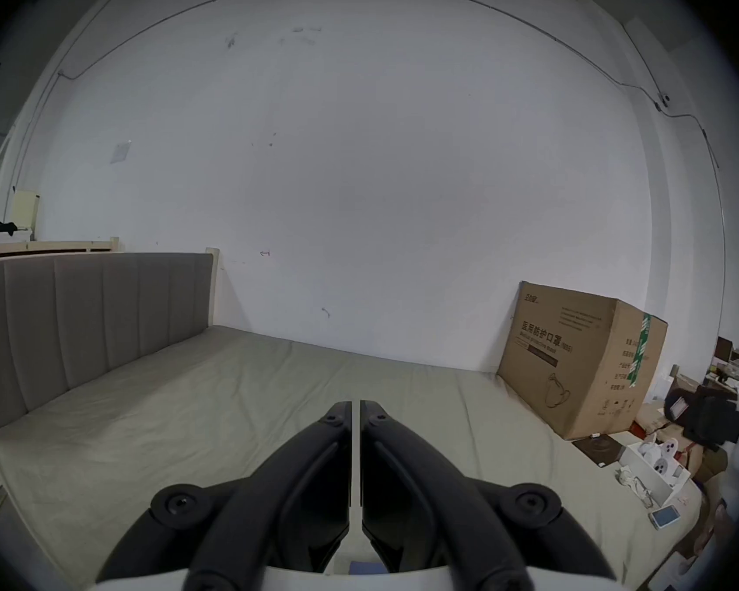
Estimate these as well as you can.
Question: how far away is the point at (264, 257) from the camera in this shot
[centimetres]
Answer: Approximately 109.0 cm.

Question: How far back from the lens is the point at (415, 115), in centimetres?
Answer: Approximately 101.3 cm.

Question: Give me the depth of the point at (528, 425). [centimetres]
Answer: 67.6 cm.

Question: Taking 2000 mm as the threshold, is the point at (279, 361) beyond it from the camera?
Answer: no

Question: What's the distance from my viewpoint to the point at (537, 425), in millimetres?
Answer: Its depth is about 675 mm.

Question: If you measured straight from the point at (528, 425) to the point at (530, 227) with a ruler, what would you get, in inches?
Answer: Around 37.1 in.

